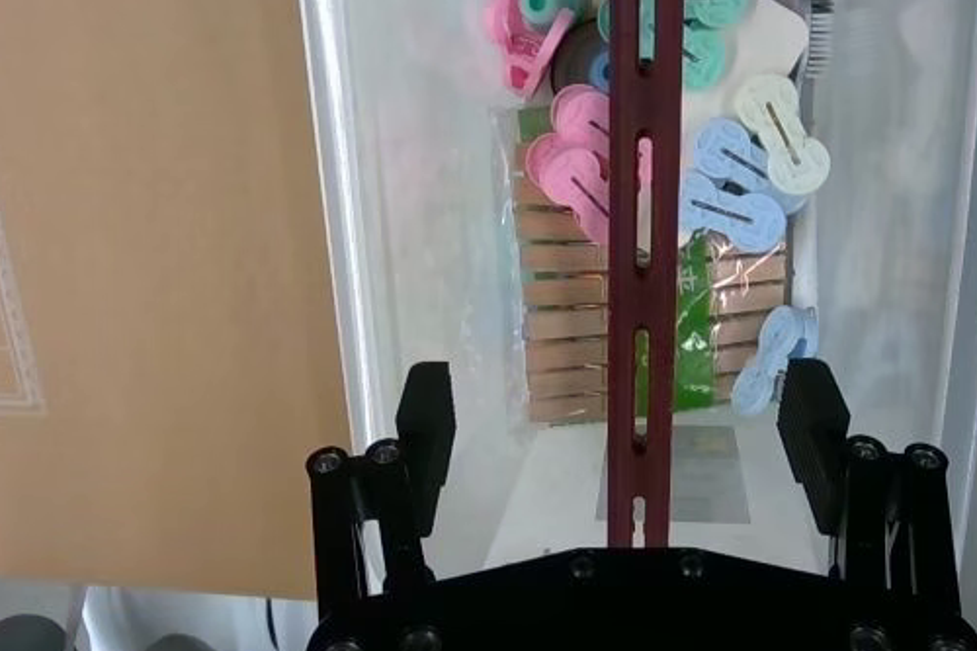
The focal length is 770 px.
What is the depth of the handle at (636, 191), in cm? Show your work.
True size ≈ 1.7 cm
Opposite edges: (608, 191), (678, 191)
Size in the image = 678 − 608 = 70 px
Distance = focal length × true size ÷ size in the image = 770 × 1.7 ÷ 70 = 18.7 cm
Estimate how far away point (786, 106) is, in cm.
30.9
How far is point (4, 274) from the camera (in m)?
0.465
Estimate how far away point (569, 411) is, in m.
0.354
